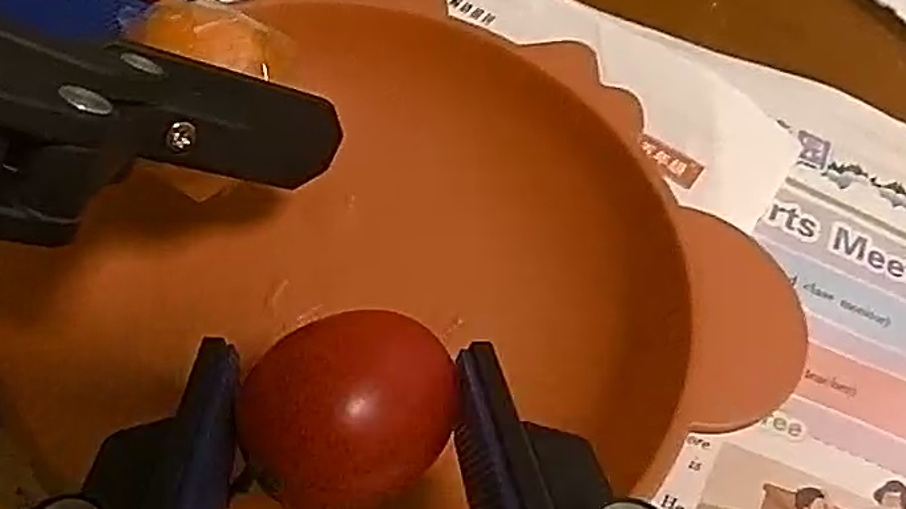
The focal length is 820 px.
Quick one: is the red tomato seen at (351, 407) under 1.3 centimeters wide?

nope

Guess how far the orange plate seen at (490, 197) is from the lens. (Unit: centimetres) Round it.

Estimated at 18 centimeters.

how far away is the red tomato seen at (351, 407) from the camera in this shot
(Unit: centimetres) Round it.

10 centimeters.

